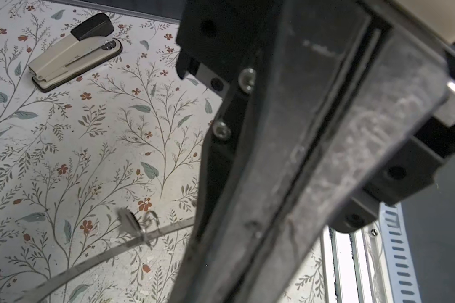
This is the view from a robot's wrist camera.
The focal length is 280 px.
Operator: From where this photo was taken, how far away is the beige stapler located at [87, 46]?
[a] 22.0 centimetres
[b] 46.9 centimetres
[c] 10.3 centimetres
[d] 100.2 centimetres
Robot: b
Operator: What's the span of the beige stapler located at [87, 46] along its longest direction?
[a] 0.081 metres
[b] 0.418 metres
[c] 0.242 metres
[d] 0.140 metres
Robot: d
